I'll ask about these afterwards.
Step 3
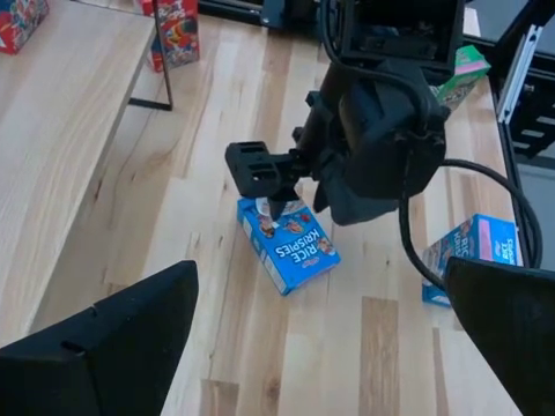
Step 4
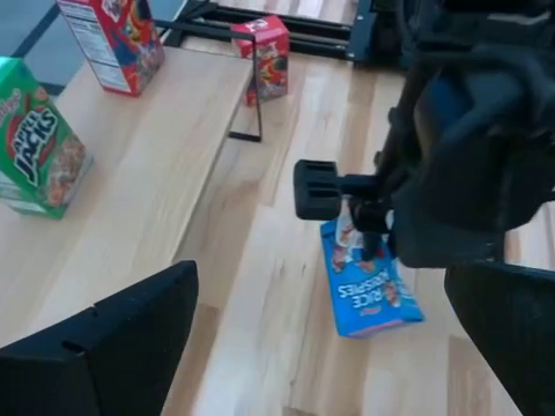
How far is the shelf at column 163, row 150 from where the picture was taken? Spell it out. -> three hundred eighty millimetres
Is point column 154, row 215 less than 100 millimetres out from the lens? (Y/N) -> N
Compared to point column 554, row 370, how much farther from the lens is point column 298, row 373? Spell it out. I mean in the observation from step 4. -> three hundred forty-four millimetres
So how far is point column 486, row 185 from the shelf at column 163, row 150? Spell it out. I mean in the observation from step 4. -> three hundred millimetres
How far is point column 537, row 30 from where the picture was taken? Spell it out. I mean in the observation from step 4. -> one hundred eighty-one millimetres
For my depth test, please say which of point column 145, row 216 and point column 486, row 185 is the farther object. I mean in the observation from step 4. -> point column 145, row 216
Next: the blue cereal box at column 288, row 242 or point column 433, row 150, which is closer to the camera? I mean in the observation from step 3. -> point column 433, row 150
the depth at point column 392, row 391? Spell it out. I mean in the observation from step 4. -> four hundred two millimetres
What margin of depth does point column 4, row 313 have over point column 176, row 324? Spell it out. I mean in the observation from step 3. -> one hundred sixty-nine millimetres
